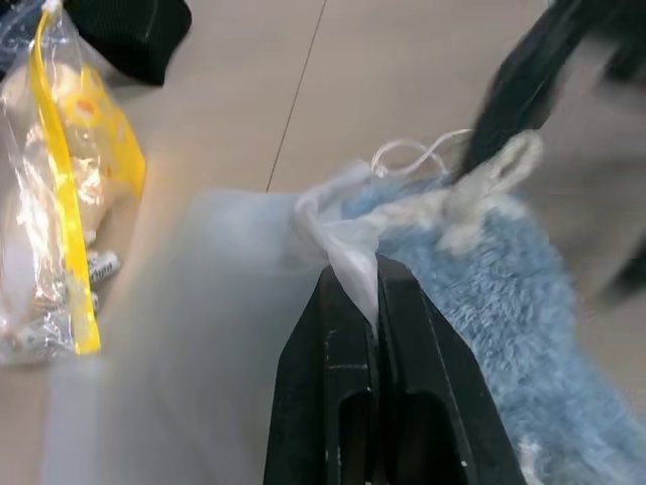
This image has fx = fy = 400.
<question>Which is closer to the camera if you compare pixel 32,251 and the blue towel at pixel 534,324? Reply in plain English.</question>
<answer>That would be the blue towel at pixel 534,324.</answer>
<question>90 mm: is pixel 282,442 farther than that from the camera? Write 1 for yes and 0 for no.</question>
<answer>0</answer>
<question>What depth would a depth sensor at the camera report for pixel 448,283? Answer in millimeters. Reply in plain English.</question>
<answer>Looks like 97 mm.</answer>
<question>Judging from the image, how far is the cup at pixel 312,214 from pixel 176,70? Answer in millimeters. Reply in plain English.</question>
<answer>I can't spot any cup.</answer>
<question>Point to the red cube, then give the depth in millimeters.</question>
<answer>I can't answer that: there isn't a red cube in the photo.</answer>
